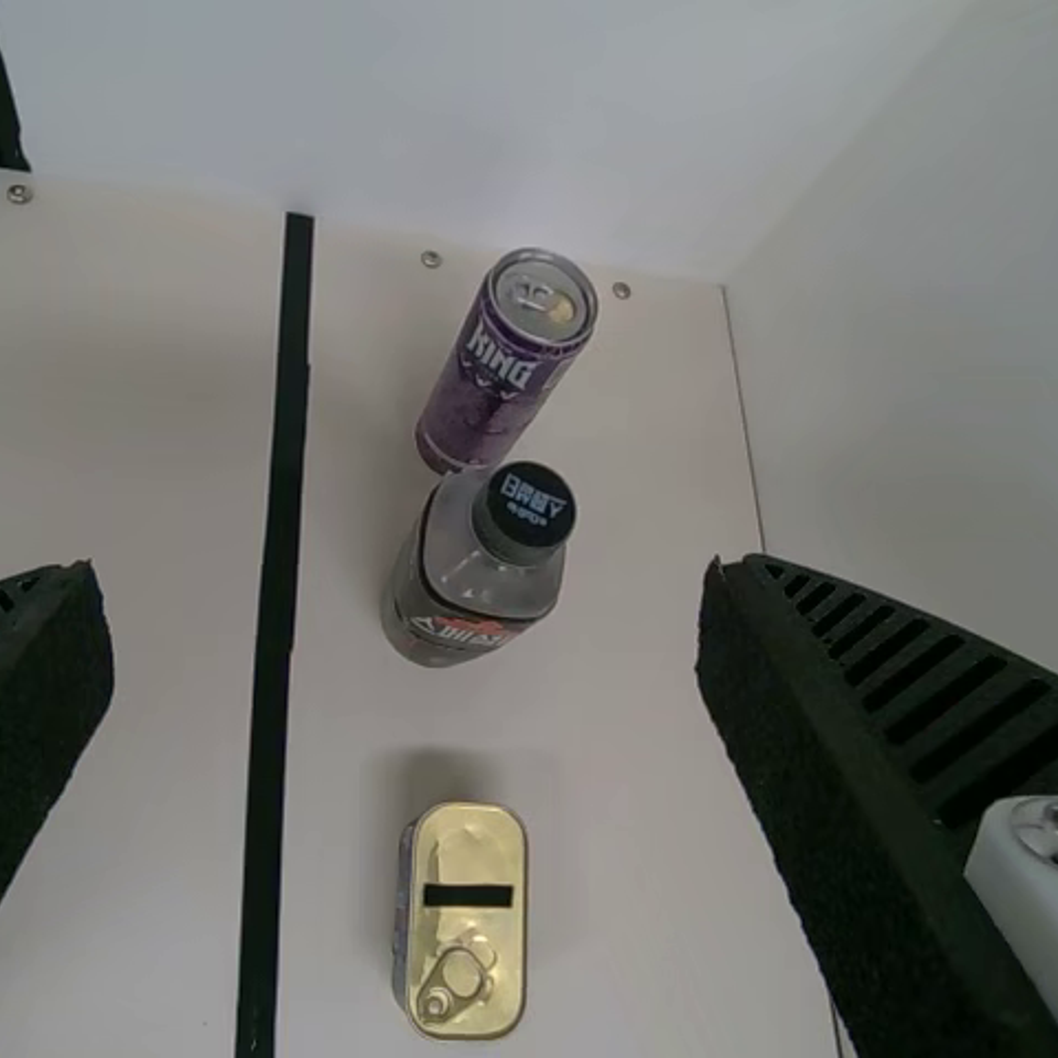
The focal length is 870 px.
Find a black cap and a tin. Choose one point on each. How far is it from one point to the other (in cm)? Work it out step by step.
Black cap: at (525, 508), depth ~ 34.6 cm
Tin: at (461, 858), depth ~ 40.6 cm
Offset across the image ~ 16.5 cm
Depth offset = 40.6 - 34.6 = 6.0 cm
Distance = sqrt(offset across the image**2 + depth offset**2) = sqrt(16.5**2 + 6.0**2) = 17.6 cm
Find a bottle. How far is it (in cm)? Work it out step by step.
Pixel: (477, 574)
Edge pixels: (408, 536), (556, 594)
Apparent size = sqrt((556 - 408)**2 + (594 - 536)**2) = 159 px
Real size ~ 7.2 cm
Distance = focal length * real size / apparent size = 870 * 7.2 / 159 = 39.4 cm
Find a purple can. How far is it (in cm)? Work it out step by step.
Pixel: (532, 318)
Edge pixels: (457, 342), (550, 389)
Apparent size = sqrt((550 - 457)**2 + (389 - 342)**2) = 104 px
Real size ~ 5.1 cm
Distance = focal length * real size / apparent size = 870 * 5.1 / 104 = 42.7 cm
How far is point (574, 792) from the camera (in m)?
0.479
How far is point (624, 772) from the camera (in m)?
0.491
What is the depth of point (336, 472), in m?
0.510
